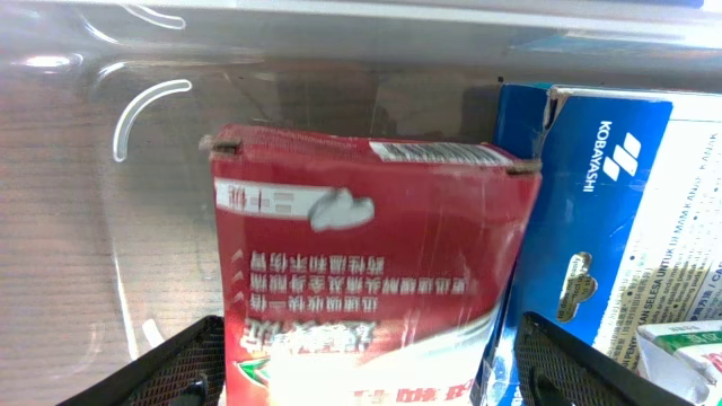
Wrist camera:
1. From the camera's point of view, is the spot at pixel (457,52) more than 8 inches away?
no
2. Find the real distance, not the image one, between the spot at pixel (351,95) and the spot at pixel (705,148).
About 3.5 inches apart.
3. What distance is there between the spot at pixel (249,123) and the spot at pixel (295,159)?
I'd say 1.7 inches.
4. What's farther from the viewpoint: the spot at pixel (351,95) or the spot at pixel (368,303)?
The spot at pixel (351,95), by depth.
